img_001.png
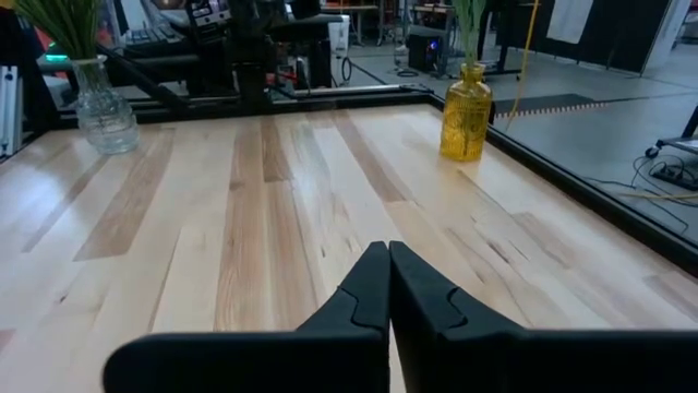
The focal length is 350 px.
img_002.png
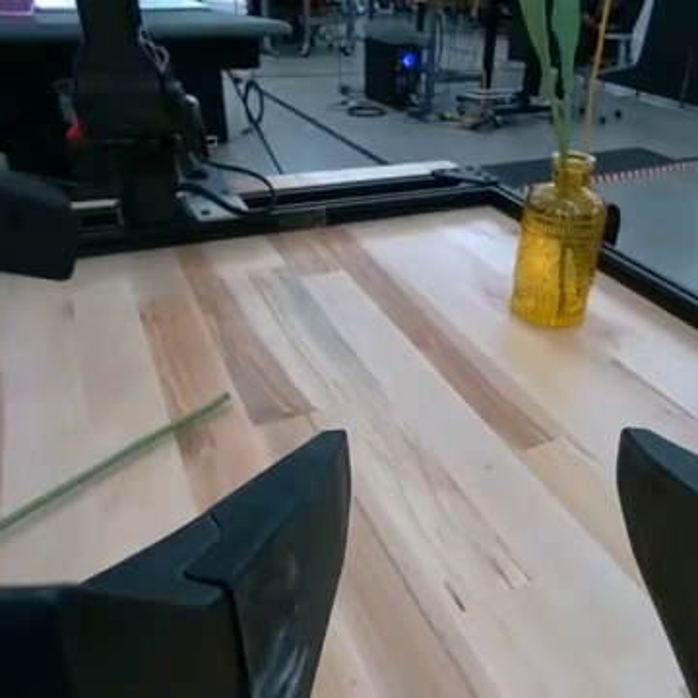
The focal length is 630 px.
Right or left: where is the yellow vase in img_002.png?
right
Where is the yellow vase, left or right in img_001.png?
right
